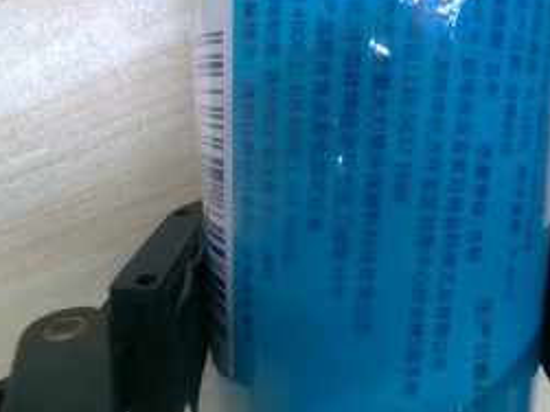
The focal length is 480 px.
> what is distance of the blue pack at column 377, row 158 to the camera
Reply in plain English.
The camera sees the blue pack at column 377, row 158 at a depth of 5.7 cm.
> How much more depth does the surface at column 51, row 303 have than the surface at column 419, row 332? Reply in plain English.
Taking the surface at column 419, row 332 as the reference, the surface at column 51, row 303 is farther away by 4.5 cm.
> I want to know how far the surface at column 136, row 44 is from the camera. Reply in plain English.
The distance between the lens and the surface at column 136, row 44 is 9.9 cm.
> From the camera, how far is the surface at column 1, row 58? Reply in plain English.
In this image, the depth of the surface at column 1, row 58 is roughly 9.4 cm.
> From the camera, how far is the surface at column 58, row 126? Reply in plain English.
The scene depth at the surface at column 58, row 126 is 9.9 cm.
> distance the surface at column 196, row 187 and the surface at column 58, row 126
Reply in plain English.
The surface at column 196, row 187 and the surface at column 58, row 126 are 3.0 cm apart.
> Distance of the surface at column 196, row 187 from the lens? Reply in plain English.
From the lens, the surface at column 196, row 187 is about 10.8 cm away.
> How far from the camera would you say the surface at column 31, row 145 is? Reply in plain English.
The picture puts the surface at column 31, row 145 at a depth of 9.9 cm.
